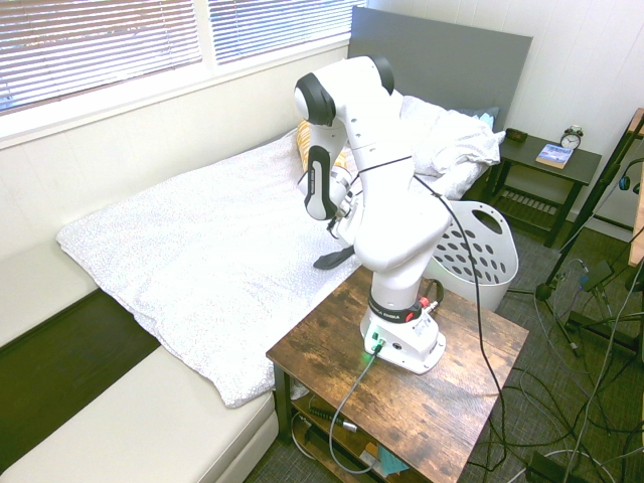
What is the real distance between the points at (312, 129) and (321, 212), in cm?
24.0
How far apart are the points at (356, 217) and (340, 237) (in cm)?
11.5
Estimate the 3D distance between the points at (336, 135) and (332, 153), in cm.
4.7
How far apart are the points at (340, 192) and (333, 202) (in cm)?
4.5
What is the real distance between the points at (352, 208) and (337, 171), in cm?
19.4
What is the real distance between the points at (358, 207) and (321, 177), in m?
0.330
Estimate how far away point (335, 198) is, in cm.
114.0
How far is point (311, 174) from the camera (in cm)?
105.5
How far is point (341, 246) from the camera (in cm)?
127.0
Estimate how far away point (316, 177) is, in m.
1.054
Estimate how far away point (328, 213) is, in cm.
113.4
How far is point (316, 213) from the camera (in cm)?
113.9
